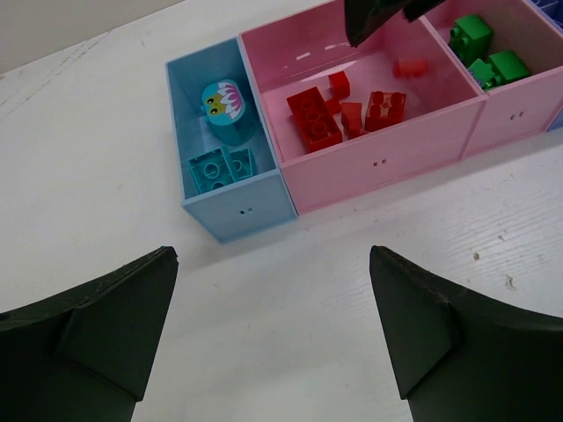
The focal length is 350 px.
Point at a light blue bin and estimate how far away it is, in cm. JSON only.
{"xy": [252, 204], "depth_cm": 26.3}
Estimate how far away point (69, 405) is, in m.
0.077
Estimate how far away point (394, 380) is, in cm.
23.1
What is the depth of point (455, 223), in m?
0.271
